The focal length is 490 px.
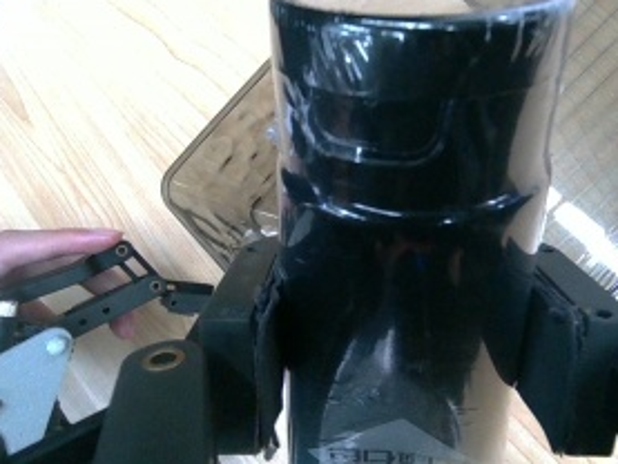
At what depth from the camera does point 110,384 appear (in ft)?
1.021

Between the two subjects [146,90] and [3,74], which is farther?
[3,74]

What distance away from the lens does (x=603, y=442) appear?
70mm

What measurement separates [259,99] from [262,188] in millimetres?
70

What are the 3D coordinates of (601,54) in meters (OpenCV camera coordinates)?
(0.142, -0.086, 0.224)

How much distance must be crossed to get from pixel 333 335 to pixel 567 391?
0.118 feet

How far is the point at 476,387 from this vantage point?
74 mm

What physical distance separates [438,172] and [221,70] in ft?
0.888

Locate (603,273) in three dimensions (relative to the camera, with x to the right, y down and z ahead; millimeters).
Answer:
(138, 19, 215)

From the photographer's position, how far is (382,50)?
5.5cm

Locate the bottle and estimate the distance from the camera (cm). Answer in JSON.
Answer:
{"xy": [416, 201], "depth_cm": 6.2}

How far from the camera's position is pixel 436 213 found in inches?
2.45

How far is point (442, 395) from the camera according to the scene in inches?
2.85

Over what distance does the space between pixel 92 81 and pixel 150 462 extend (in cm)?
34.2

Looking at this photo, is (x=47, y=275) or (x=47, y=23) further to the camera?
(x=47, y=23)

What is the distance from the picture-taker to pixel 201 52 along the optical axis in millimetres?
312

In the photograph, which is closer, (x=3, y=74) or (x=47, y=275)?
(x=47, y=275)

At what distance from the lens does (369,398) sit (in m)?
0.073
